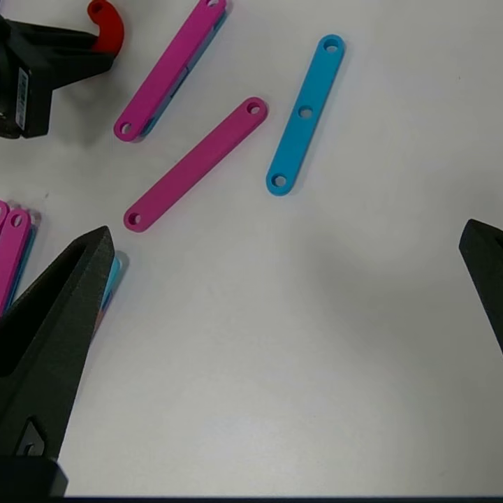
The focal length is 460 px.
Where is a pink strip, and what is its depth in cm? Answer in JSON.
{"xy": [246, 117], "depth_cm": 31.1}
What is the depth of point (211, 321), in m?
0.295
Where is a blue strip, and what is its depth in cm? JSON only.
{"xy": [290, 154], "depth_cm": 29.9}
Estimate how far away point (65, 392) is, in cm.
9.2
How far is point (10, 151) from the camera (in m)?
0.359
